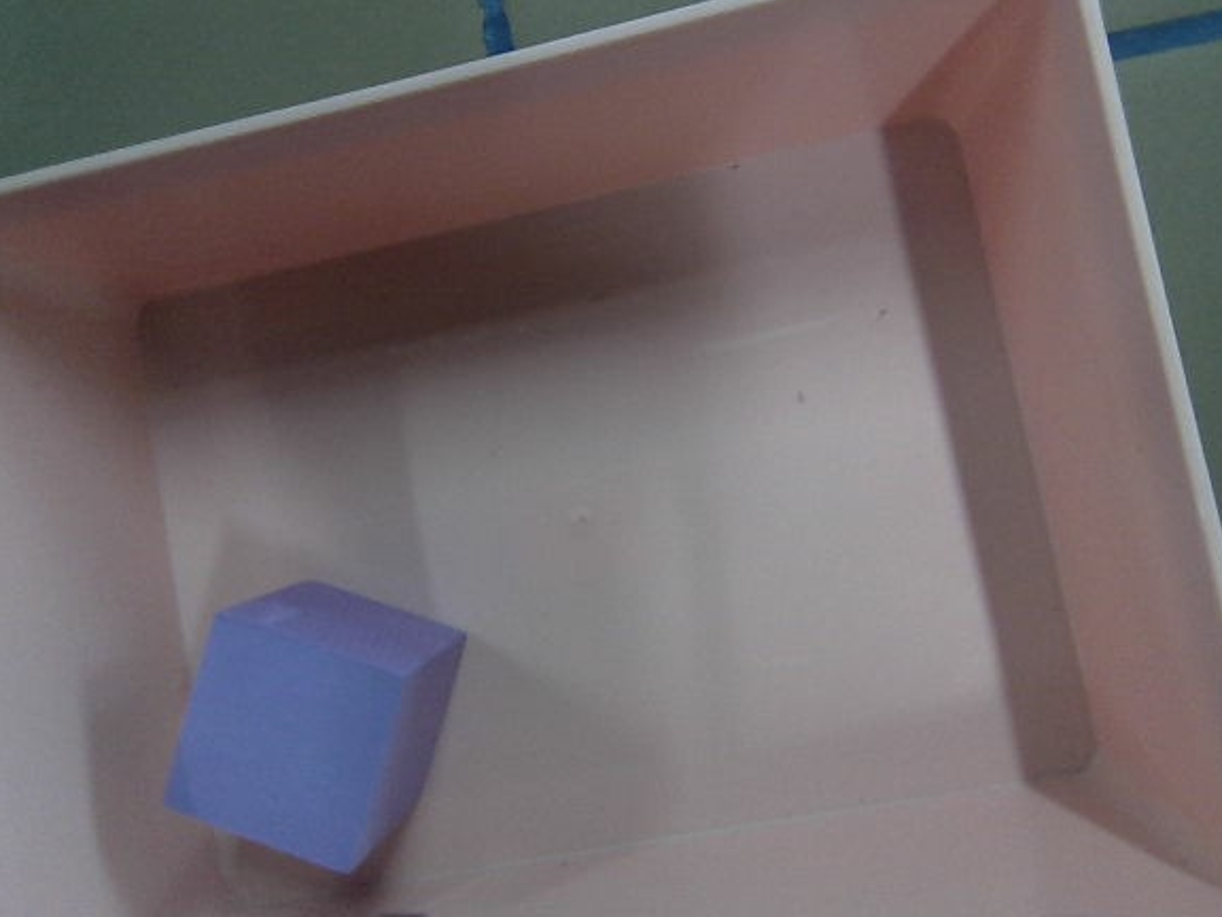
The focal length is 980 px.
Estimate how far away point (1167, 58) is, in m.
0.331
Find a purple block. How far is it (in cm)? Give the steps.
Position in the image: (321, 699)
Edges: (271, 845), (354, 595)
Apparent size = √((354 − 271)² + (845 − 595)²) = 263 px
Real size ≈ 8.3 cm
Distance = focal length × real size / apparent size = 980 × 8.3 / 263 = 30.9 cm
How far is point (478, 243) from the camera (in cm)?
35.3
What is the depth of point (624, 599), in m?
0.340
